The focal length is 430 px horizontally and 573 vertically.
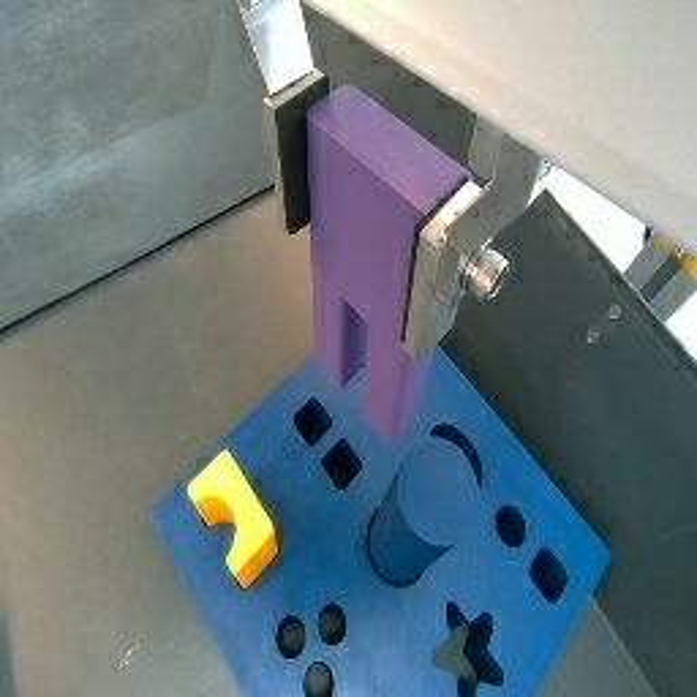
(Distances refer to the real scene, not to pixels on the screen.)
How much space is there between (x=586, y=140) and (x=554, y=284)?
0.27m

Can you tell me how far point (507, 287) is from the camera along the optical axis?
1.101 feet

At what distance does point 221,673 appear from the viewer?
0.30 m

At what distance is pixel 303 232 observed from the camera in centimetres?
44.9

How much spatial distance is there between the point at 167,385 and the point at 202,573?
0.15 meters

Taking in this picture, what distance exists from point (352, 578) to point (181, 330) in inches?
9.14

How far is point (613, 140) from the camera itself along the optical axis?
63 mm

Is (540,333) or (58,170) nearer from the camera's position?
(540,333)

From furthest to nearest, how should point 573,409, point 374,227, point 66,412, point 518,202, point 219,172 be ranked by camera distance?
point 219,172 > point 66,412 > point 573,409 > point 374,227 > point 518,202

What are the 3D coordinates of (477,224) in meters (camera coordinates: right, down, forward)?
(0.034, -0.023, 0.105)

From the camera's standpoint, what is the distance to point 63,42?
1.214 feet

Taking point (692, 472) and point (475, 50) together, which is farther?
point (692, 472)

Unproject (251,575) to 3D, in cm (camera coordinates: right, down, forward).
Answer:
(-5.5, 10.5, 26.2)

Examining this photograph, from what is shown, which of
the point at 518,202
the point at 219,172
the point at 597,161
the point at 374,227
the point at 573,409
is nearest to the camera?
the point at 597,161

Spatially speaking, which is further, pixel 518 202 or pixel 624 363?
pixel 624 363

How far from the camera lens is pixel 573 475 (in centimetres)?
32.6

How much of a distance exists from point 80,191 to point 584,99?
17.09 inches

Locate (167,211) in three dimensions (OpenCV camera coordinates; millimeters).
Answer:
(-173, -103, 423)

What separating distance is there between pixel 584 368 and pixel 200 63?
0.40 metres

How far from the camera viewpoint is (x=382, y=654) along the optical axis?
0.27 m

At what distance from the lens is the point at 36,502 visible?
329 millimetres

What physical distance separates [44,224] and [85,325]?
7.5cm

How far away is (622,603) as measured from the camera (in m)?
0.32
